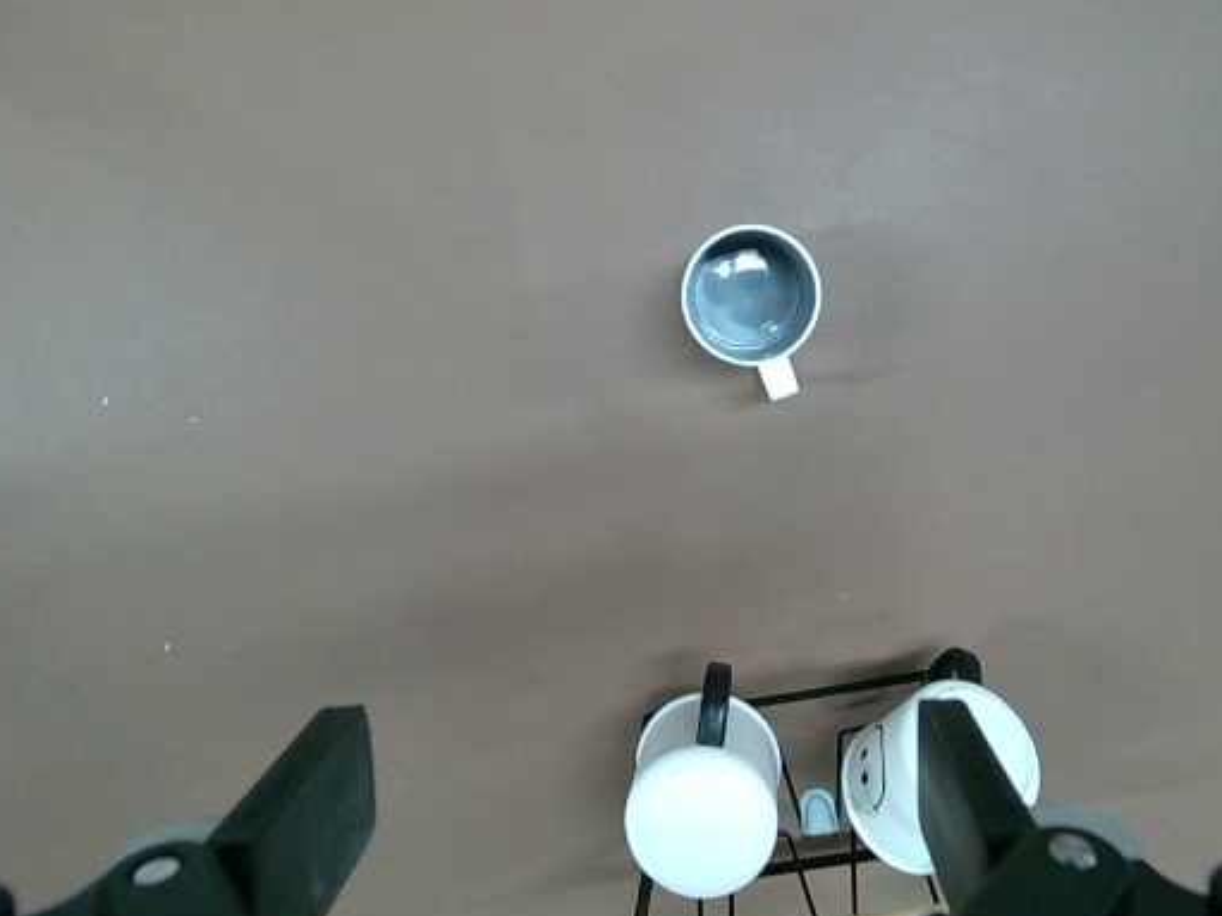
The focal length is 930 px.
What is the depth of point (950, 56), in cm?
61.0
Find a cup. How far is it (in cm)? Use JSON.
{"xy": [752, 292], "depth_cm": 62.4}
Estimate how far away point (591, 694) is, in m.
0.669
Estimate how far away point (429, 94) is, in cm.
62.3
